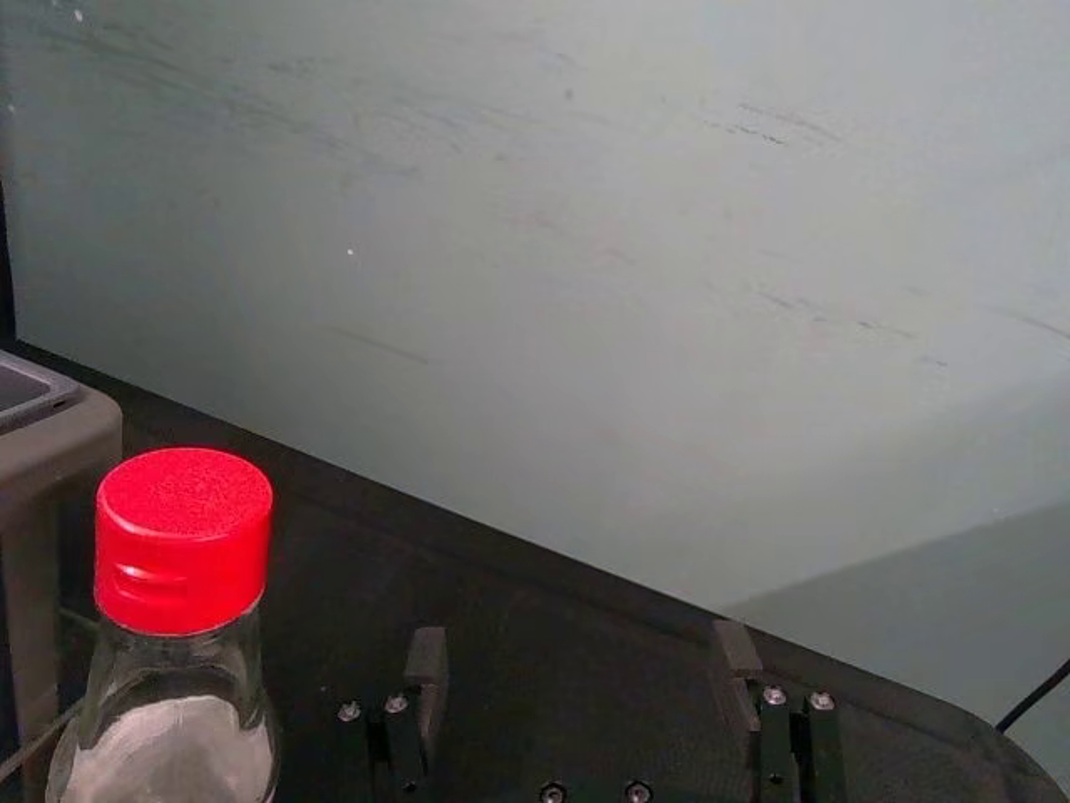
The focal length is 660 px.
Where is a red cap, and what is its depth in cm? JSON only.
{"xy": [184, 514], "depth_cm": 11.0}
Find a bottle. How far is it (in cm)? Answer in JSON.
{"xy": [173, 726], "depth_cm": 12.3}
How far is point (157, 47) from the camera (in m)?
0.64
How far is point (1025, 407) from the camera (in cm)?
58.7
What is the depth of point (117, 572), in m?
0.11
